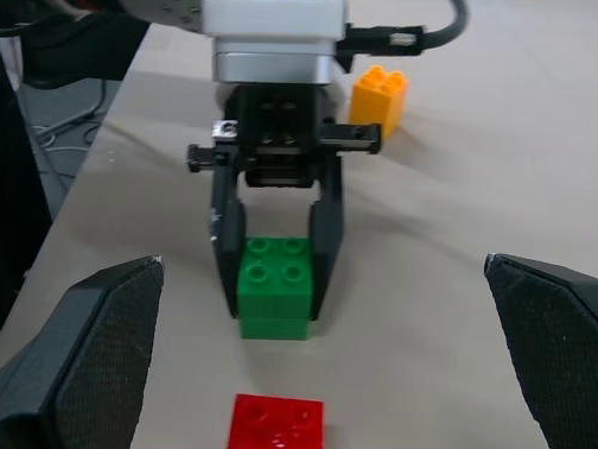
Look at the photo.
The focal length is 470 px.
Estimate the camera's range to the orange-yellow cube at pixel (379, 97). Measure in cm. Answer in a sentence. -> The orange-yellow cube at pixel (379, 97) lies at roughly 32cm from the camera.
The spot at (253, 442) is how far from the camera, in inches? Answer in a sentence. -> The range from the camera to the spot at (253, 442) is 6in.
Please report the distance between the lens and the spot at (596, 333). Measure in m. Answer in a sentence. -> The distance between the lens and the spot at (596, 333) is 0.07m.
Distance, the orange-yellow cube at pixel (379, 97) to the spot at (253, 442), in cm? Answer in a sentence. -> The direct distance between the orange-yellow cube at pixel (379, 97) and the spot at (253, 442) works out to 24cm.
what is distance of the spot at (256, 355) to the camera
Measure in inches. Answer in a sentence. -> Seen from the camera, the spot at (256, 355) lies at a depth of 8in.
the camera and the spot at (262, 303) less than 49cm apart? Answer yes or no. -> Yes
